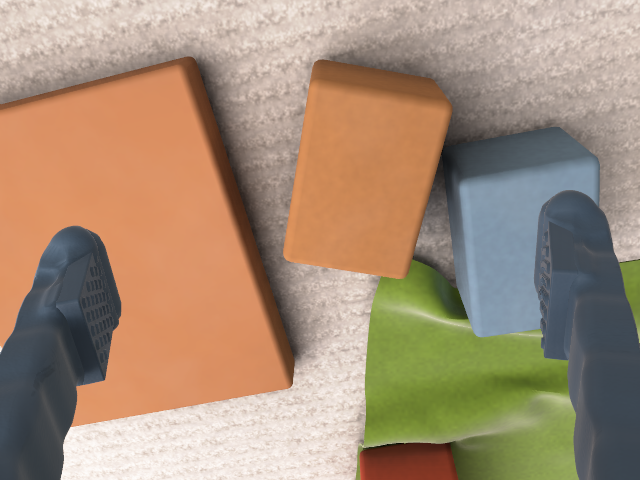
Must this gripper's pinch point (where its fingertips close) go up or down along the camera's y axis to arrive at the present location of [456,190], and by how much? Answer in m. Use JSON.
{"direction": "up", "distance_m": 0.030}

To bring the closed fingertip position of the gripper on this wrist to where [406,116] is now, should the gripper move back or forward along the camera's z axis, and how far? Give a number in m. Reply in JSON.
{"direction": "forward", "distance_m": 0.102}

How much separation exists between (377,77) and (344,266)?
10.0 centimetres

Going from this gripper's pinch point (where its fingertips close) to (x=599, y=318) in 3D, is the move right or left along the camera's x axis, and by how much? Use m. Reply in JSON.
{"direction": "right", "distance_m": 0.056}

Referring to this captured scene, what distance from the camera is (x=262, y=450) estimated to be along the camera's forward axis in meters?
0.461

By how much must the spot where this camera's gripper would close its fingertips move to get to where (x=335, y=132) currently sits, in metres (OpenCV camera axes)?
(0.008, -0.056, 0.106)

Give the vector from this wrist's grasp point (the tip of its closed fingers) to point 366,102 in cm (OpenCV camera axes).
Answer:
(2.2, -6.9, 9.9)

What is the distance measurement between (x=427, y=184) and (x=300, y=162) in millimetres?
65

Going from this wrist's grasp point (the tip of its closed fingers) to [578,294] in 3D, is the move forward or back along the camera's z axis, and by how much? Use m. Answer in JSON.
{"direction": "back", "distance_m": 0.047}

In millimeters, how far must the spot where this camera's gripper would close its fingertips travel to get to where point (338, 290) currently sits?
219

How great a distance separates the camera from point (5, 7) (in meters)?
0.317

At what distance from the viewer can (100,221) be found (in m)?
0.341

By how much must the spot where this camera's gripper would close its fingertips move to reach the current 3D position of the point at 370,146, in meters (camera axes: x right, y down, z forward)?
(0.025, -0.050, 0.109)

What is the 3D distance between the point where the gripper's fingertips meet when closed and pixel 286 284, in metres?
0.218

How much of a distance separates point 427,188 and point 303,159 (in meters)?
0.064

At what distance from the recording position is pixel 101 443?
462mm

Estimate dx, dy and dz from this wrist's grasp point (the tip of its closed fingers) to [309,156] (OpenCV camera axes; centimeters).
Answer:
(-0.5, -4.6, 11.2)

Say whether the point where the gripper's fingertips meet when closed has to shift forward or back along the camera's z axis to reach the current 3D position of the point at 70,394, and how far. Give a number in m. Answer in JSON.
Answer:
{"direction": "back", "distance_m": 0.042}

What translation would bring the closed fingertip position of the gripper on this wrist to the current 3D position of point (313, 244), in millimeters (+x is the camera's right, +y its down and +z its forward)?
(-3, -2, 134)

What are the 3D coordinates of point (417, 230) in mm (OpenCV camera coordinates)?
(51, -5, 307)
